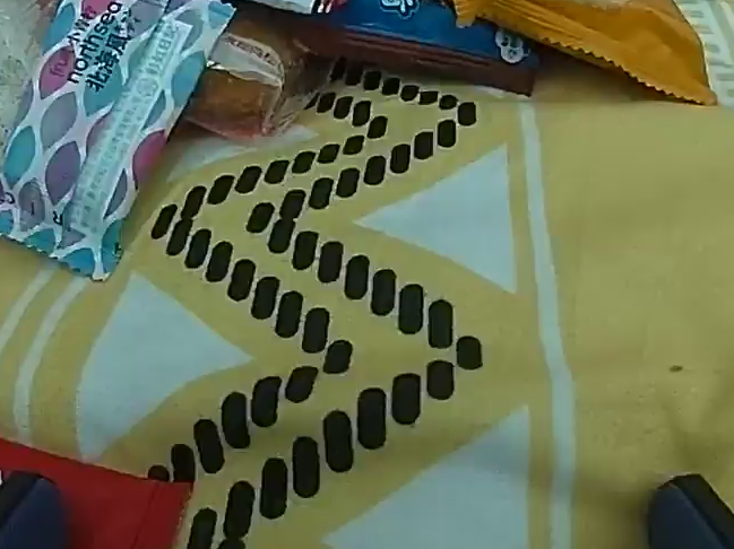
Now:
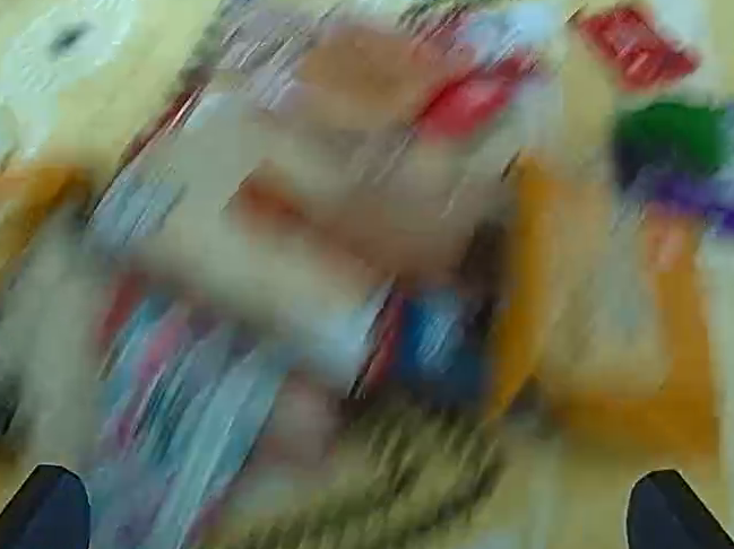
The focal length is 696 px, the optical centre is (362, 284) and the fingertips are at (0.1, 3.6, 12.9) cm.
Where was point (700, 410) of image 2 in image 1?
[679, 38]
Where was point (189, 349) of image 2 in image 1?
out of view
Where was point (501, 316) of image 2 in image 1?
out of view
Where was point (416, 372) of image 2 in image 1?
[372, 11]
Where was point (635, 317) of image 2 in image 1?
out of view
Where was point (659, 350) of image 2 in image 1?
out of view
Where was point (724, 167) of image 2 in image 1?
out of view
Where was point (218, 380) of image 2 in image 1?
[161, 16]
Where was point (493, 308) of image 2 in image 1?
out of view
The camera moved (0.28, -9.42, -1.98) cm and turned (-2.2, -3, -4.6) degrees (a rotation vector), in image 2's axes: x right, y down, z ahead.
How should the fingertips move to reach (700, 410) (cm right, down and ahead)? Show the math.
Match in image 1: (679, 38)
Lens distortion: too large to triangulate
Estimated depth ~ 16.5 cm
Right of the camera ~ 8.9 cm
Down from the camera ~ 3.3 cm
From the fingertips = (right, down, depth) - fingertips = (8.9, 3.3, 16.5) - (0.1, 3.6, 12.9) = (8.8, -0.3, 3.6) cm
Between the fingers? no
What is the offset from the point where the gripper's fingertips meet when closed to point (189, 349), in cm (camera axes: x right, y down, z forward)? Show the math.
Match in image 1: out of view, so can't triangulate
Estimated depth ~ 16.8 cm
Right of the camera = (x - centre x) * depth / focal length = (189 - 362) * 16.8 / 696 = -4.2 cm
Down from the camera = (y - centre y) * depth / focal length = (349 - 284) * 16.8 / 696 = 1.6 cm
From the fingertips = (right, down, depth) - fingertips = (-4.2, 1.6, 16.8) - (0.1, 3.6, 12.9) = (-4.3, -2.0, 3.9) cm
Between the fingers? no
